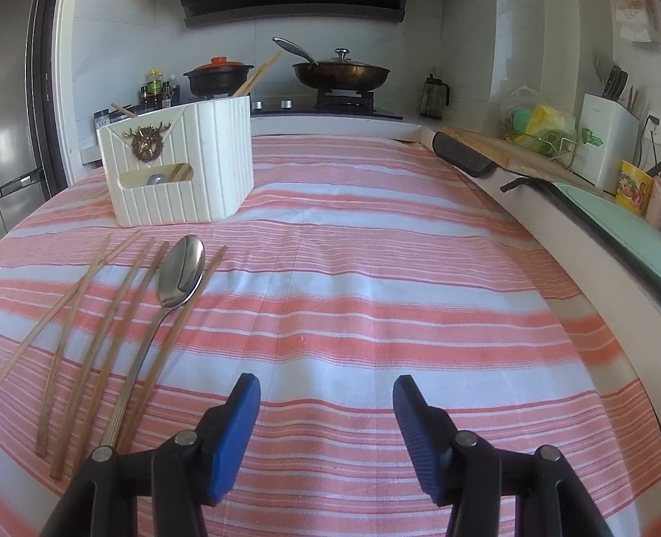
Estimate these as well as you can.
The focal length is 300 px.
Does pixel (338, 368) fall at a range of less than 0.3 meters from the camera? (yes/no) yes
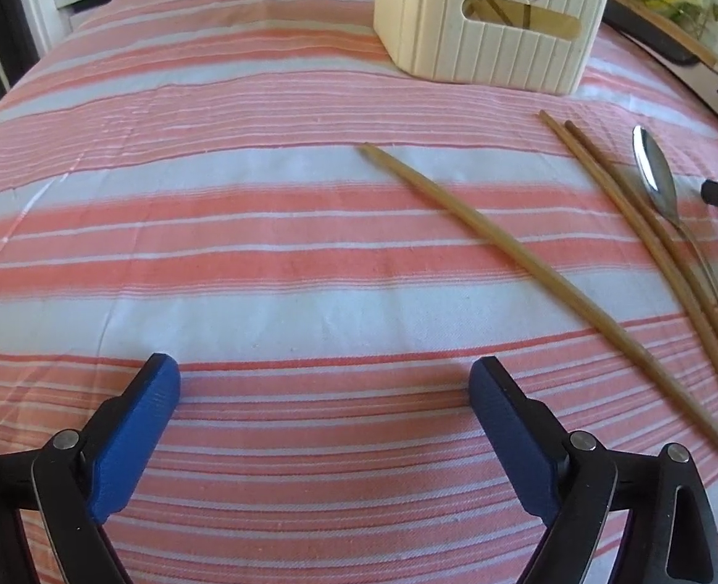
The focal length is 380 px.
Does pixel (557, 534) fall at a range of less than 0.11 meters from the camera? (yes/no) yes
